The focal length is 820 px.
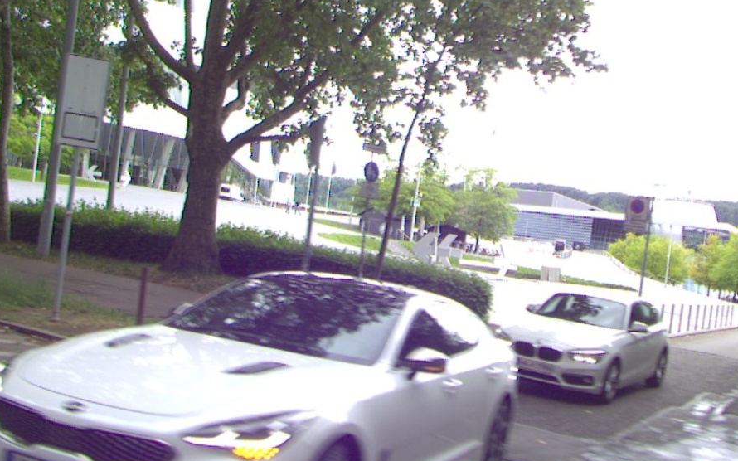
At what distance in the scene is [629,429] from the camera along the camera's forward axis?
931cm

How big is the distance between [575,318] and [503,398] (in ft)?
23.5

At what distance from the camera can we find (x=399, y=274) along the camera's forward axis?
60.4 feet

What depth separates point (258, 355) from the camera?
4.33m

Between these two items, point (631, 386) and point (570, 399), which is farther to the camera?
point (631, 386)

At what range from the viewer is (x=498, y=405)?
6165 millimetres

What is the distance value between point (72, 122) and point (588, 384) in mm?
7893

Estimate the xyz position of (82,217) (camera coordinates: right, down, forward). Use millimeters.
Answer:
(-8526, -354, 25372)

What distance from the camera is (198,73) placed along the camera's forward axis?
68.4 ft

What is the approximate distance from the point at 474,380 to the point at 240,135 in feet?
53.9

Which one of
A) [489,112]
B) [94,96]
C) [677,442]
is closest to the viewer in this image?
[677,442]

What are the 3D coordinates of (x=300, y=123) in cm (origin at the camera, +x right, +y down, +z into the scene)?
(-177, -269, 2194)

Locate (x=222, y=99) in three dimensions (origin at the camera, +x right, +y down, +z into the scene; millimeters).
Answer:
(-3566, -3095, 20737)

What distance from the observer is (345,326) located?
23.0 feet

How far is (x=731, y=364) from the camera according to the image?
59.1 feet

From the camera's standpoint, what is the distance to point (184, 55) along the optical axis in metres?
25.0

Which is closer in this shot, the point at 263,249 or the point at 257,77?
the point at 263,249

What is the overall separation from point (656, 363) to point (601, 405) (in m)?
2.49

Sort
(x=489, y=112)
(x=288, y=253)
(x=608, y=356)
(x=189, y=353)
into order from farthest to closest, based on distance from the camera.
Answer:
(x=288, y=253) > (x=489, y=112) > (x=608, y=356) > (x=189, y=353)

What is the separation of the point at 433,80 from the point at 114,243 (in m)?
11.2

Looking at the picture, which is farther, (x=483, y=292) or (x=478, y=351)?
(x=483, y=292)

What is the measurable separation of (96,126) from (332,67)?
1028 cm

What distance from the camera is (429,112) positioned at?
18.7 metres
